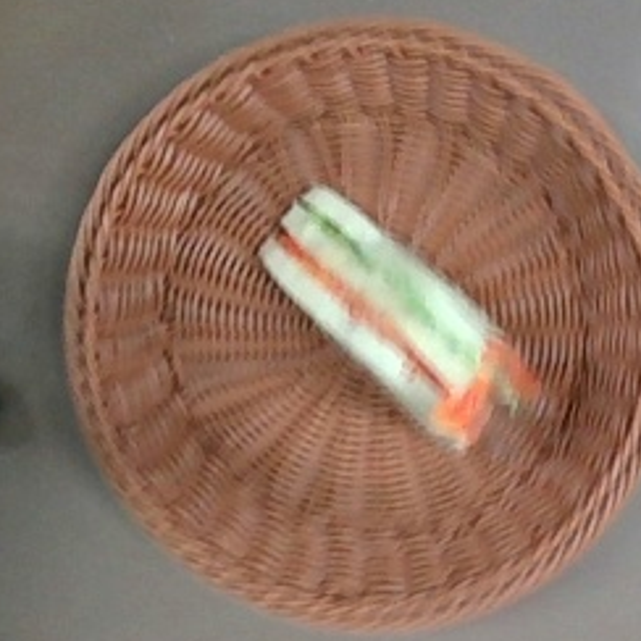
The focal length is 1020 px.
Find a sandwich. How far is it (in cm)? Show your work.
Pixel: (390, 316)
Endpoints: (356, 359), (437, 276)
Apparent size = sqrt((437 - 356)^2 + (359 - 276)^2) = 116 px
Physical size ≈ 5.0 cm
Distance = focal length * physical size / apparent size = 1020 * 5.0 / 116 = 44.0 cm
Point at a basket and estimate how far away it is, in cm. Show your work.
Pixel: (185, 437)
Endpoints: (373, 22), (373, 626)
Apparent size = 626 - 22 = 604 px
Physical size ≈ 28.9 cm
Distance = focal length * physical size / apparent size = 1020 * 28.9 / 604 = 48.8 cm
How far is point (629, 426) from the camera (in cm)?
49.3
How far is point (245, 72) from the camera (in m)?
0.47
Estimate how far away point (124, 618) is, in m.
0.57
